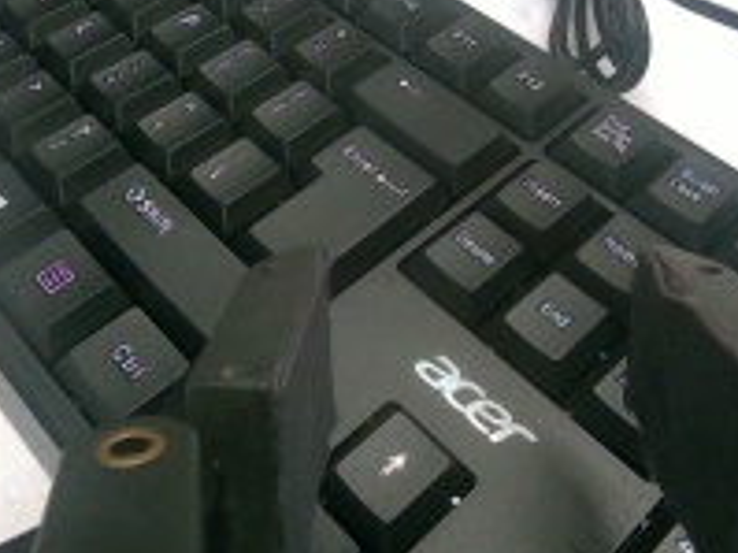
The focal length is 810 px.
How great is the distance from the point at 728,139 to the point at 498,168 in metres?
0.069

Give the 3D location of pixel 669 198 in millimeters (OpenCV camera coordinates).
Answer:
(56, -15, 148)

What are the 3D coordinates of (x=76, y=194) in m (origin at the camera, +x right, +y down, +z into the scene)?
(-0.056, -0.016, 0.158)

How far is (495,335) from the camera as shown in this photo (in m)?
0.137

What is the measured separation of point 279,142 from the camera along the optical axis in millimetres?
161

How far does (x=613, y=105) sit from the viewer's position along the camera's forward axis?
0.163 metres

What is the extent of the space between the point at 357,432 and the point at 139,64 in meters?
0.098

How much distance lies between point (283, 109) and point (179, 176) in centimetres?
2.5

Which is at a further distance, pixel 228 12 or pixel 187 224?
pixel 228 12

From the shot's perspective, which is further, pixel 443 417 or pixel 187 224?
pixel 187 224

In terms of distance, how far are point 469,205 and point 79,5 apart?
107 millimetres

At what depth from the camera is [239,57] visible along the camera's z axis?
0.576 ft

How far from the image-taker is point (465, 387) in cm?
13.3

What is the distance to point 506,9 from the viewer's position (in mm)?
222

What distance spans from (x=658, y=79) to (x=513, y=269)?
0.090 metres

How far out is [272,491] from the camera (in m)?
0.075

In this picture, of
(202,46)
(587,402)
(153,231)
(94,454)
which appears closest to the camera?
(94,454)

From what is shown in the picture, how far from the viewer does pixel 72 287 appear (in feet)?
0.474

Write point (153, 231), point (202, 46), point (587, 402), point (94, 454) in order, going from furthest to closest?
point (202, 46) → point (153, 231) → point (587, 402) → point (94, 454)

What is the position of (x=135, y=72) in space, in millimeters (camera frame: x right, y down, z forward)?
(-50, -44, 175)

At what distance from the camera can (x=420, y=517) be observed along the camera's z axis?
120 millimetres

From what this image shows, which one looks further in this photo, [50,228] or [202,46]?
[202,46]

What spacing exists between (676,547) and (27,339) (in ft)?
0.361
